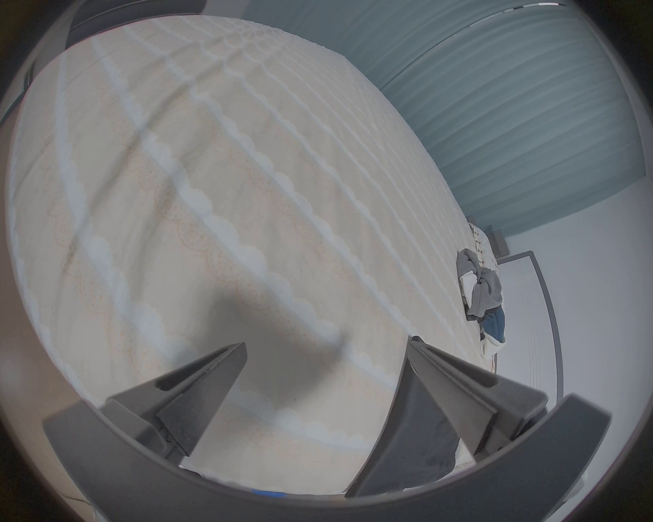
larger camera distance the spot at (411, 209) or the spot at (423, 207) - The spot at (423, 207).
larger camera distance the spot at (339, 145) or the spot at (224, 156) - The spot at (339, 145).
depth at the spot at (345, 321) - 15.8cm.
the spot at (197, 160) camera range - 11.0cm.
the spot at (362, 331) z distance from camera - 16.8cm.
